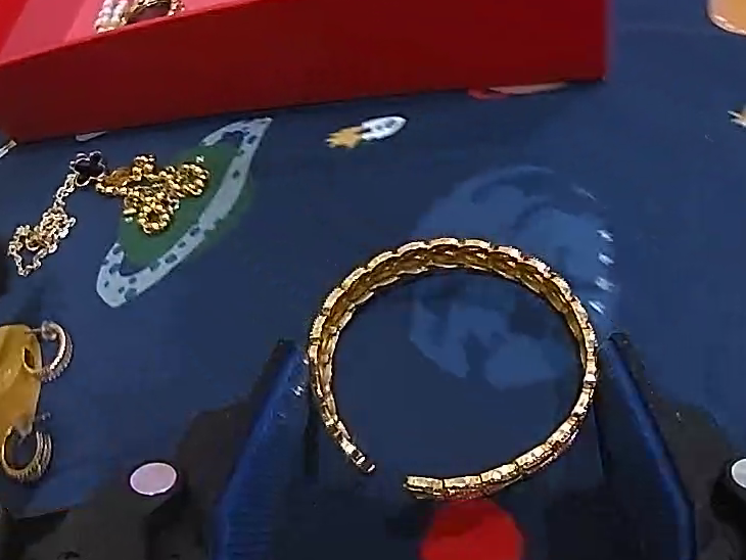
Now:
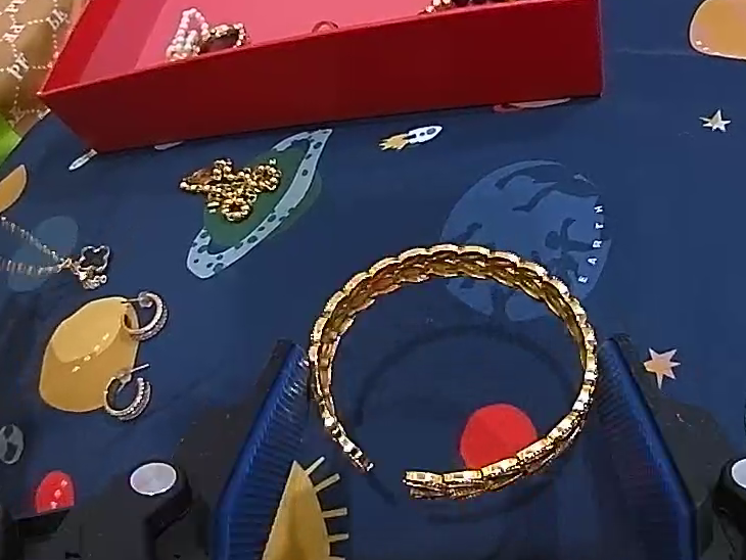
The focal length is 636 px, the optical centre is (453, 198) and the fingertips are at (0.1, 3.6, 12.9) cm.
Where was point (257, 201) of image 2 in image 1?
[178, 210]
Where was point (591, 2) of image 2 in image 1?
out of view
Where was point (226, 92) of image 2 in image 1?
[154, 71]
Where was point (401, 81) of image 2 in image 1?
[359, 57]
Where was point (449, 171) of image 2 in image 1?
[413, 176]
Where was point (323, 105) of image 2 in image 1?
[264, 88]
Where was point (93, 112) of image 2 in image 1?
[7, 97]
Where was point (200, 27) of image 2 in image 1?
out of view
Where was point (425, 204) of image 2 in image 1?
[385, 219]
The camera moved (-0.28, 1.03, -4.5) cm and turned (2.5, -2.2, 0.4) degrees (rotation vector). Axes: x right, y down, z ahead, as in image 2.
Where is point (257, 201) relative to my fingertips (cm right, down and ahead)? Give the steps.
Match in image 1: (178, 210)
Lens distortion: too large to triangulate
Depth by eye ≈ 22.3 cm
Right of the camera ≈ -7.1 cm
Down from the camera ≈ 0.1 cm
Offset = (right, down, depth) - fingertips = (-7.1, 0.1, 22.3) - (0.1, 3.6, 12.9) = (-7.2, -3.5, 9.4) cm
Between the fingers? no
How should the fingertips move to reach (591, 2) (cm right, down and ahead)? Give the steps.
Match in image 1: out of view, so can't triangulate
Depth by eye ≈ 18.6 cm
Right of the camera ≈ 4.3 cm
Down from the camera ≈ -6.0 cm
Offset = (right, down, depth) - fingertips = (4.3, -6.0, 18.6) - (0.1, 3.6, 12.9) = (4.2, -9.6, 5.7) cm
Between the fingers? no
